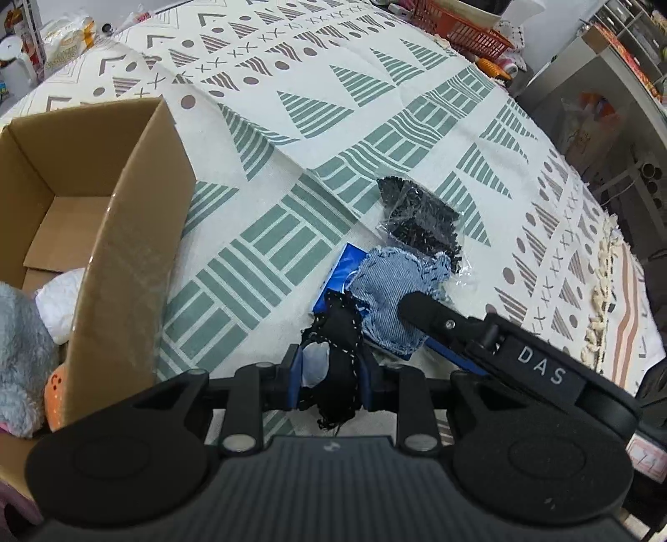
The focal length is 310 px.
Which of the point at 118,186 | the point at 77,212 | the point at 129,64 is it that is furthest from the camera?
the point at 129,64

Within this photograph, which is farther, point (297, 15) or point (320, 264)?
point (297, 15)

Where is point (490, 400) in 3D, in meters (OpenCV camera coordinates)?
(0.045, 0.034, 0.074)

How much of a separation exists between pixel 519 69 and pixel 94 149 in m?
0.879

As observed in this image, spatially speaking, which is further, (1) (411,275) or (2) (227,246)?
(2) (227,246)

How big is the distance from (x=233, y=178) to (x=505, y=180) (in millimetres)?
276

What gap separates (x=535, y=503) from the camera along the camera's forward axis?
0.036 meters

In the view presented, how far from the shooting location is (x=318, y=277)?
207mm

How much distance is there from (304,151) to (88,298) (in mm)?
196

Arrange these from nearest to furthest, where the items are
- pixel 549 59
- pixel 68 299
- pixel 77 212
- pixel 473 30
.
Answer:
1. pixel 68 299
2. pixel 77 212
3. pixel 473 30
4. pixel 549 59

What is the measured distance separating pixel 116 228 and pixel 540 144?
1.600ft

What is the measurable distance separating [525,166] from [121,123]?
39.8 centimetres

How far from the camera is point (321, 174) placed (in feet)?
0.754

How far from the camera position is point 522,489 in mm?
41

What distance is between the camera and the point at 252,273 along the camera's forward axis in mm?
198

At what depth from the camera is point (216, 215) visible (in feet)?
0.684

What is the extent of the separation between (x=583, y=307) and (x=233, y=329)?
380 mm

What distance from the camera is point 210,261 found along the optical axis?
19.5 centimetres

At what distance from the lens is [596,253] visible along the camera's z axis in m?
0.322

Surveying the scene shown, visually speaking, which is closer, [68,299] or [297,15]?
[68,299]

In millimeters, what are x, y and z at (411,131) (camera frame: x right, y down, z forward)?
(81, -148, 282)

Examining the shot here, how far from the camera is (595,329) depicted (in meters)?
0.274

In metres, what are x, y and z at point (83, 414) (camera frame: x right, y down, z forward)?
(-0.090, 0.049, 0.078)
